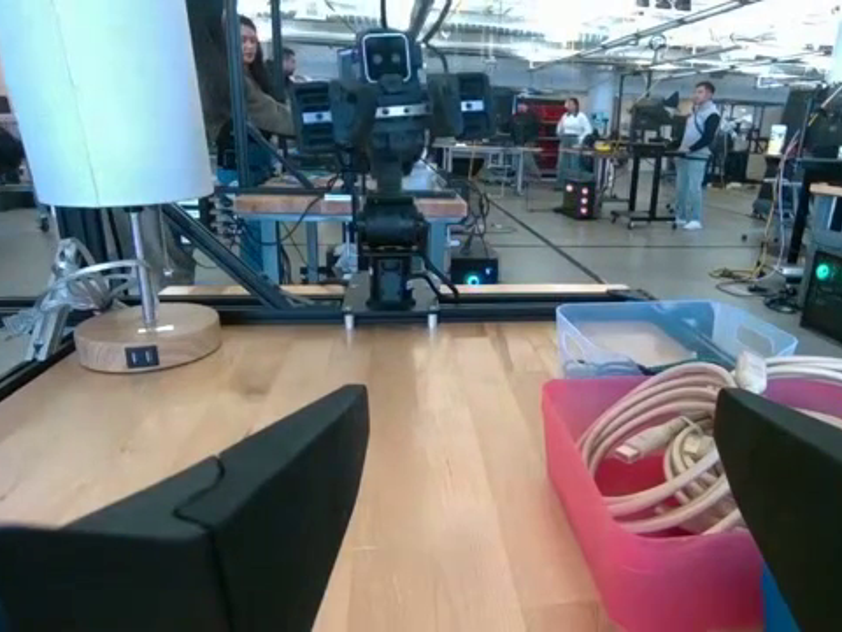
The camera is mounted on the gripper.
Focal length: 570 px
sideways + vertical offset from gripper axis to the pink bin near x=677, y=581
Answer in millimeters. 82 to the right, 172 down
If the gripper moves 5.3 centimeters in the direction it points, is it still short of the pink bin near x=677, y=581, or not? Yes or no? yes
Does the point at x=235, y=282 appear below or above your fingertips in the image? above
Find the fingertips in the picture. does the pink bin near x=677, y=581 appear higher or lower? lower
